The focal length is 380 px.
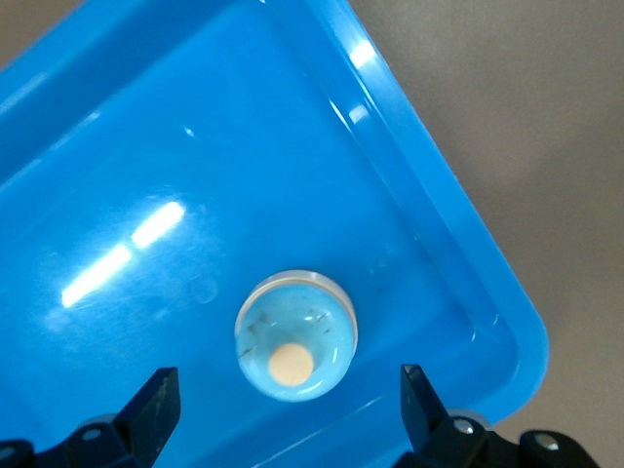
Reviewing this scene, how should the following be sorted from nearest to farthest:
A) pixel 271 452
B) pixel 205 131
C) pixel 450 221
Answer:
pixel 450 221, pixel 205 131, pixel 271 452

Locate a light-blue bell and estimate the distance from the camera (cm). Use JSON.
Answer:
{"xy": [294, 336], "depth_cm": 17.4}

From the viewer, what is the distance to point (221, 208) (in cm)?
20.0

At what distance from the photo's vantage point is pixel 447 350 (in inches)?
8.14

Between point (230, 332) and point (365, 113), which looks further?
point (230, 332)

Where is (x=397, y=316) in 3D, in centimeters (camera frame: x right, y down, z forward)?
(4.5, 4.4, 20.6)

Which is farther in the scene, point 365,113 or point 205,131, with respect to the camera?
point 205,131

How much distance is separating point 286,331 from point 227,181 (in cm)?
8.3

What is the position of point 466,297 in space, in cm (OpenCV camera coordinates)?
(8.0, 3.3, 19.7)

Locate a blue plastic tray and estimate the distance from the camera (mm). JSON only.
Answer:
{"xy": [429, 204], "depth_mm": 170}

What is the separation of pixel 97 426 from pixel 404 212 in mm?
155

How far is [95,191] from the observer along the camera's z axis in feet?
0.66

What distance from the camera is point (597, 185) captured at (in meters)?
0.19

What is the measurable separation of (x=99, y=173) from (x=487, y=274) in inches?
7.90

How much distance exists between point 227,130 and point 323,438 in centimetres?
17.9

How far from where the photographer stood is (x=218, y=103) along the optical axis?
19.1 centimetres

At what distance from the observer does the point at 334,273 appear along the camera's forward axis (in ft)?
0.67

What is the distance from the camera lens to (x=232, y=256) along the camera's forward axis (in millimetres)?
204

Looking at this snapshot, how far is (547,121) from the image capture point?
188 millimetres
